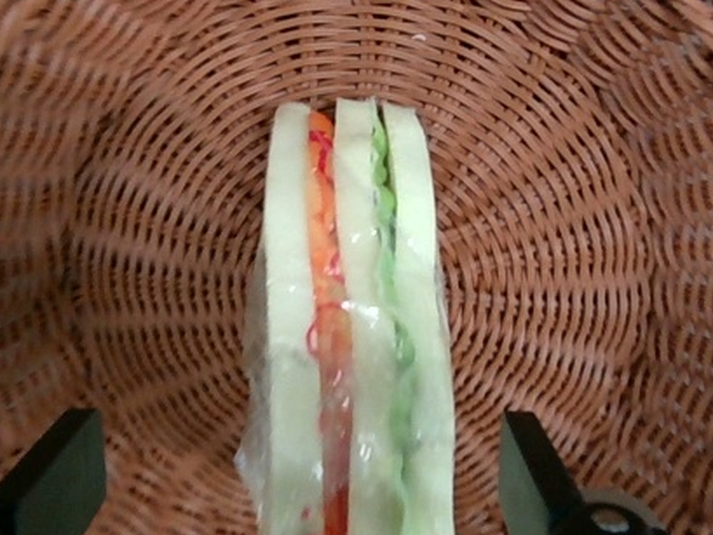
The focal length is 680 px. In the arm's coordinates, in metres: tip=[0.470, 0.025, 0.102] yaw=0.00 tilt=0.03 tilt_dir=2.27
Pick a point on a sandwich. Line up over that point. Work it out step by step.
Sandwich: at (354, 352)
Going straight down, the gripper lands at: (307, 417)
Gap right in the picture ~ 0.012 m
Gap up in the picture ~ 0.013 m
Picture right, in the arm's axes = (cos(yaw), sin(yaw)) = (cos(0.00), sin(0.00)) = (1.000, 0.000)
Picture up, in the arm's axes = (-sin(yaw), cos(yaw)) = (0.000, 1.000)
Move = gap right * picture right + gap up * picture up = 0.012 * (1.000, 0.000) + 0.013 * (0.000, 1.000) = (0.012, 0.013) m
Goal = tip + move = (0.470, 0.025) + (0.012, 0.013) = (0.482, 0.038) m
Length of the move = sqrt(0.012**2 + 0.013**2) = 0.018 m
Lined up before the move (within 0.02 m)? 0.018 < 0.02, so yes
